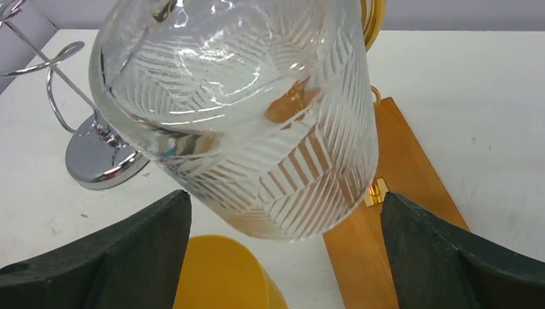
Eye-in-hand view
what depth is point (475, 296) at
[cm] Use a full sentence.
The distance between the lens and point (475, 296) is 7.4 centimetres.

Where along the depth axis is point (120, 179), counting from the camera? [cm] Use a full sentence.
Point (120, 179) appears at a camera distance of 50.6 centimetres.

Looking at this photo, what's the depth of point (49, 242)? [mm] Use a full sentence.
The range from the camera to point (49, 242) is 490 millimetres.

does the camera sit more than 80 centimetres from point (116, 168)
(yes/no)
no

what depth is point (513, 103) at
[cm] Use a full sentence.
The range from the camera to point (513, 103) is 38.4 centimetres.

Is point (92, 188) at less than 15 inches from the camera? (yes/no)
no

